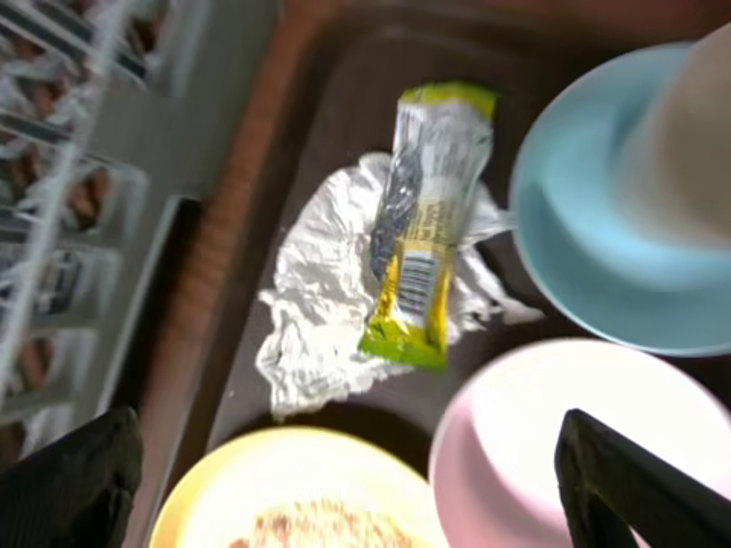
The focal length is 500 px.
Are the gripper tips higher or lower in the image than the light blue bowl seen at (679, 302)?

Lower

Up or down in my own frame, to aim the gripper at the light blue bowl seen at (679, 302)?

down

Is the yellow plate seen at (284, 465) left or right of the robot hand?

left

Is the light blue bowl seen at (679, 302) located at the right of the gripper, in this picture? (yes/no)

Yes

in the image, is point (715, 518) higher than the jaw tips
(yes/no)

No

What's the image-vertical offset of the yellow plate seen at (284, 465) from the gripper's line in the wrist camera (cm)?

13.3 down

